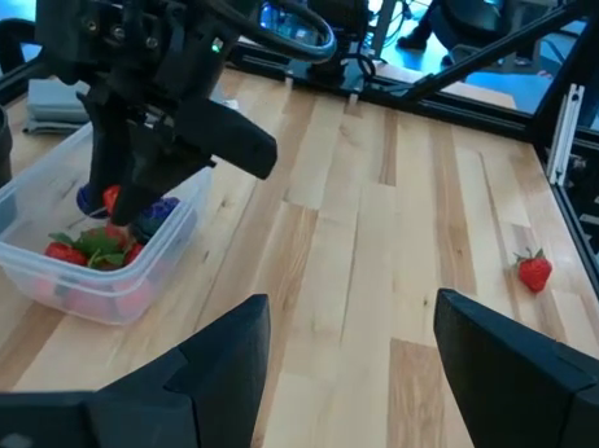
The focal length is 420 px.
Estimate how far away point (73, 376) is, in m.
0.298
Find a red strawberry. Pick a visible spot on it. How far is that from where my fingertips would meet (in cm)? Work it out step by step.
Where the fingertips would meet: at (350, 310), depth ≈ 11.0 cm
Red strawberry: at (533, 266), depth ≈ 43.9 cm
Forward = object depth − fingertip depth = 43.9 − 11.0 = 32.9 cm
Right of the fingertips ≈ 22.3 cm
Down from the fingertips ≈ 1.1 cm
Distance = √(forward² + right² + down²) = √(32.9² + 22.3² + 1.1²) = 39.8 cm
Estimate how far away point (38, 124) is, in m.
0.473
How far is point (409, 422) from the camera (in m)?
0.321
